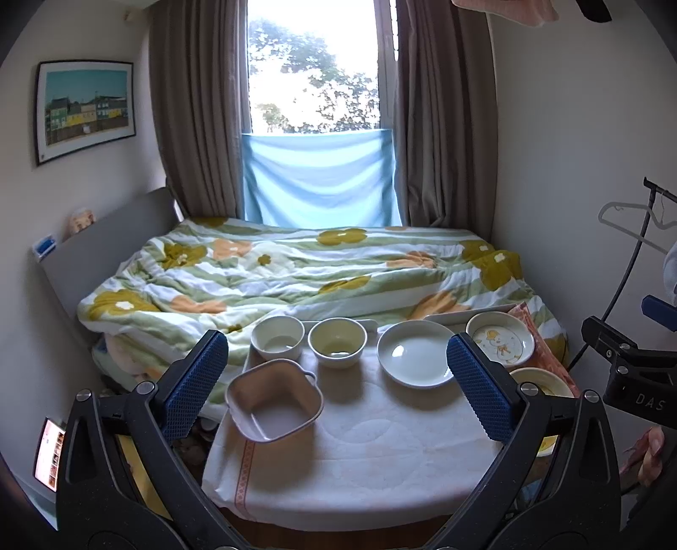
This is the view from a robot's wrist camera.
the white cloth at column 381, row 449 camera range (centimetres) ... 32.3
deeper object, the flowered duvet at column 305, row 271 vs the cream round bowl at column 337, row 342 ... flowered duvet
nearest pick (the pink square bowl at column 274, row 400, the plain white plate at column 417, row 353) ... pink square bowl
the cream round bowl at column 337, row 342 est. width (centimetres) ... 11.3
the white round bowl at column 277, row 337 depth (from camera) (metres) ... 0.544
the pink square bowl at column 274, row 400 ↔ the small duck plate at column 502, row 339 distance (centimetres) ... 50.3
